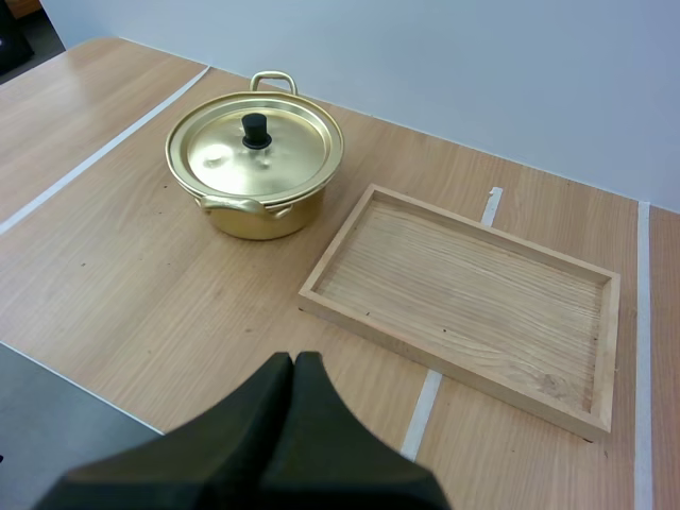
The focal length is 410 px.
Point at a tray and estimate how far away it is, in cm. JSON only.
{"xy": [457, 281], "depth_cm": 39.3}
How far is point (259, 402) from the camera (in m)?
0.083
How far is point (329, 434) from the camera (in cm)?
7.1
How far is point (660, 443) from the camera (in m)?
0.319
